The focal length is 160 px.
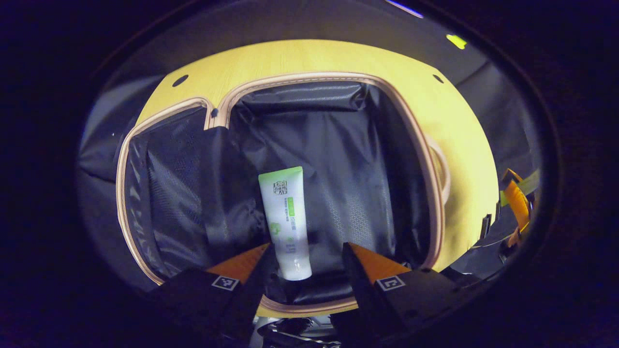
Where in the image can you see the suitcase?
(437, 159)

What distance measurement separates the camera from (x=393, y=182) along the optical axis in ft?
0.63

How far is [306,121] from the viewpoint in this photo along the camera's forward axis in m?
0.20

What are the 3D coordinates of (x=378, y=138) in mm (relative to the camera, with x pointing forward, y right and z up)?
(204, 102, 63)

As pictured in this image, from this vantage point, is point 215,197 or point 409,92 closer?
point 215,197

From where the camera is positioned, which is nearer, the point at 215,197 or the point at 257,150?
the point at 215,197

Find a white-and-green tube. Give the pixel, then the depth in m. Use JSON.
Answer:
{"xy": [287, 220], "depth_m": 0.148}

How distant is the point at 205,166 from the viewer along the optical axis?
0.13 meters

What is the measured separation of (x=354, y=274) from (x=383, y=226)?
12.9cm

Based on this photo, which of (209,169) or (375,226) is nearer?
(209,169)

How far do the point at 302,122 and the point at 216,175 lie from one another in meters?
0.14

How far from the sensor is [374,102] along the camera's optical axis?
0.608 feet

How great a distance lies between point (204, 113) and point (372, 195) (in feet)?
0.83

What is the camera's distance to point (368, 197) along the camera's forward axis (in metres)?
0.20

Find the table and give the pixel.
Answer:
(300, 55)

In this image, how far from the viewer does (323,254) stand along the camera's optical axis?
188 millimetres

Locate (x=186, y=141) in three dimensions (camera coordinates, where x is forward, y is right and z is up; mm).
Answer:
(139, -147, 47)

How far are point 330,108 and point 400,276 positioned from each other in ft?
0.73

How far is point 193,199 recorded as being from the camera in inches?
5.09

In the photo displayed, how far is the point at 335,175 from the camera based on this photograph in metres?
0.20
